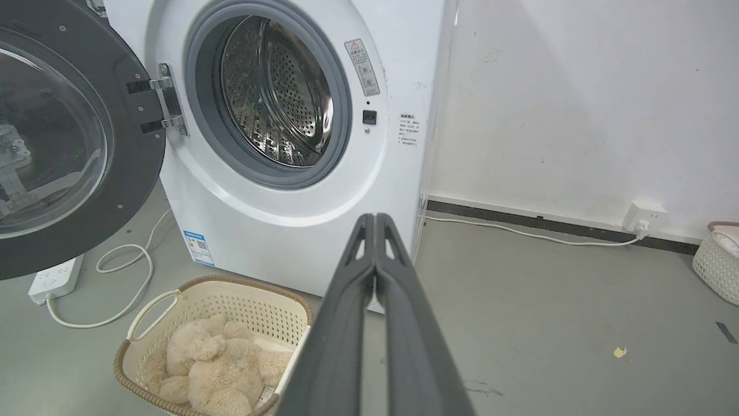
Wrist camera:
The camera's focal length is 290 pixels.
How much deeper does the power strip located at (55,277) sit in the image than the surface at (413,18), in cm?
The power strip located at (55,277) sits 38.6 centimeters further back.
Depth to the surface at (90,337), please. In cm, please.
That's 62.9 centimeters.
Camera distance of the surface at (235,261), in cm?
The surface at (235,261) sits about 74.4 centimeters away.
